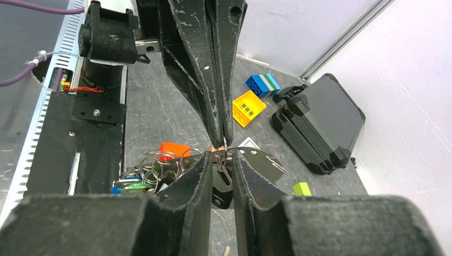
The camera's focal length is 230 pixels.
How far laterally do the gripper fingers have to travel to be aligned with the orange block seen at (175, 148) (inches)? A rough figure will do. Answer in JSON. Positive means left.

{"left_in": 3}

